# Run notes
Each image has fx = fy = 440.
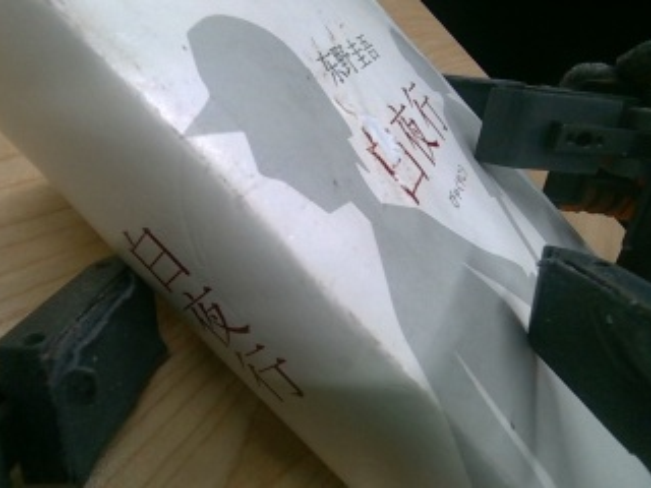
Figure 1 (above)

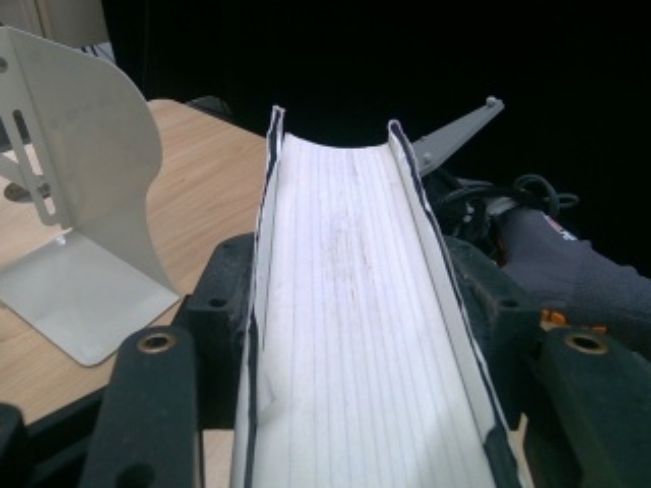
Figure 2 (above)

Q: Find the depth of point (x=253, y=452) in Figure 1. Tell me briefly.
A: It's roughly 0.098 m from the lens.
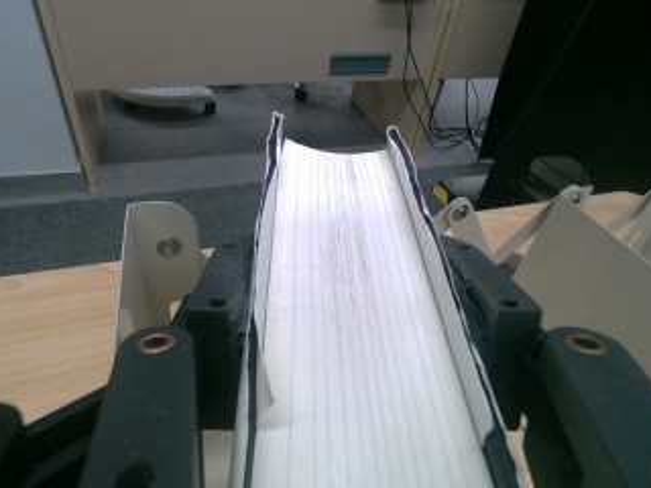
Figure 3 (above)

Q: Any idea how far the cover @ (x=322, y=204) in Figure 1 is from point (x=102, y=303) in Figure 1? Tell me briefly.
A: Estimated: 0.038 m.
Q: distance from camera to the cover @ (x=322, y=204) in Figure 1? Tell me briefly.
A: Its depth is about 0.071 m.
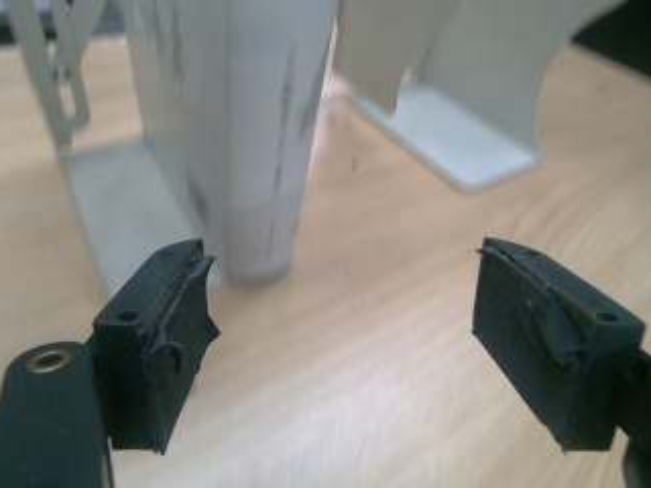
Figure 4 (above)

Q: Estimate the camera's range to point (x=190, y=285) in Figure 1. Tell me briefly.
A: I'd estimate 0.067 m.
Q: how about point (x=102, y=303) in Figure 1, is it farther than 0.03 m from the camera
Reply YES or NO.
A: YES
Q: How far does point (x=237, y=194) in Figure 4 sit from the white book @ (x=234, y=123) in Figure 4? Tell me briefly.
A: Somewhere around 0.033 m.
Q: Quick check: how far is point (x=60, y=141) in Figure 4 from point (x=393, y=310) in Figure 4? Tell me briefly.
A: Around 0.215 m.
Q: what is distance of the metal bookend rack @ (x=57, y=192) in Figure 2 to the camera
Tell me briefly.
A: Somewhere near 0.354 m.
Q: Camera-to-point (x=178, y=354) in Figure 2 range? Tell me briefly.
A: Roughly 0.065 m.
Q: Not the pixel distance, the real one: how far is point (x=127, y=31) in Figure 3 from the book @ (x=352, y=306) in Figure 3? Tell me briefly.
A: Roughly 1.393 m in a straight line.
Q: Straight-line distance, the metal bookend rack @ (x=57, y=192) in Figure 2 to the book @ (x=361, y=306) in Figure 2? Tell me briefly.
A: ~0.355 m
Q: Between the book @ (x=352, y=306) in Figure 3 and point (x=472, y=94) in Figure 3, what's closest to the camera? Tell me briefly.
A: The book @ (x=352, y=306) in Figure 3.
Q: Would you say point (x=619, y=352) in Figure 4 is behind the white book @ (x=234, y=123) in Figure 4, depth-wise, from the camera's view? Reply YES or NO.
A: NO
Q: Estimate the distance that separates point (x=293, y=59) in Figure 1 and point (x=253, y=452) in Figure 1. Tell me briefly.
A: 0.084 m
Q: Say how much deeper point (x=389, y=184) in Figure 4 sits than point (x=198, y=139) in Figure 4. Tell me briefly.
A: by 0.109 m
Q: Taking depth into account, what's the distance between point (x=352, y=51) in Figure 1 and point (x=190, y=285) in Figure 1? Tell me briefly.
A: Roughly 0.068 m.
